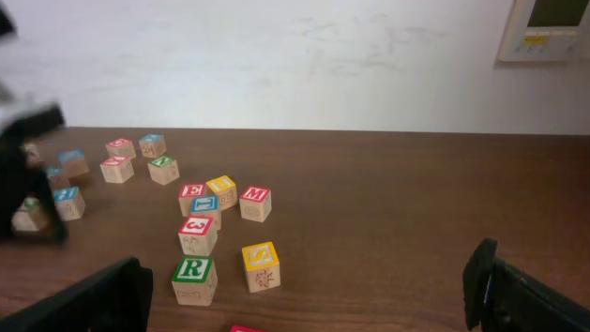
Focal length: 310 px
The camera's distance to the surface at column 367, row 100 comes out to 23.2 inches.
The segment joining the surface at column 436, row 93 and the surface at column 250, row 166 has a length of 14.7 inches.
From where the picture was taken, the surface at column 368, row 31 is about 20.8 inches away.
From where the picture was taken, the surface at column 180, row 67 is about 22.8 inches away.
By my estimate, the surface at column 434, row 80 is 22.1 inches from the camera.
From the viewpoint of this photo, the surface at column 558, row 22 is 19.2 inches away.
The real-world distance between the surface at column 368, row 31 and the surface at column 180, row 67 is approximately 13.9 inches.
